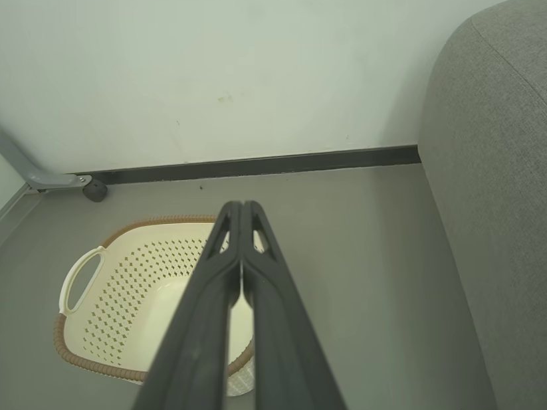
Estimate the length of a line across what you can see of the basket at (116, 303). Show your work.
Physical size ≈ 23.4 cm
Edge pixels: (87, 369), (153, 220)
Size in the image = √((153 - 87)² + (369 - 220)²) = 163 px
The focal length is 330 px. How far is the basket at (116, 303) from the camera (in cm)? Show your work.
Depth = focal length · physical size / size in the image = 330 · 23.4 / 163 = 47.4 cm
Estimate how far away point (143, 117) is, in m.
0.737
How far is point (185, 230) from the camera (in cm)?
54.5
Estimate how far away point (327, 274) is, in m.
0.561
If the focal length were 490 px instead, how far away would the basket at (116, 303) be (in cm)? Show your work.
Depth = focal length · physical size / size in the image = 490 · 23.4 / 163 = 70.3 cm
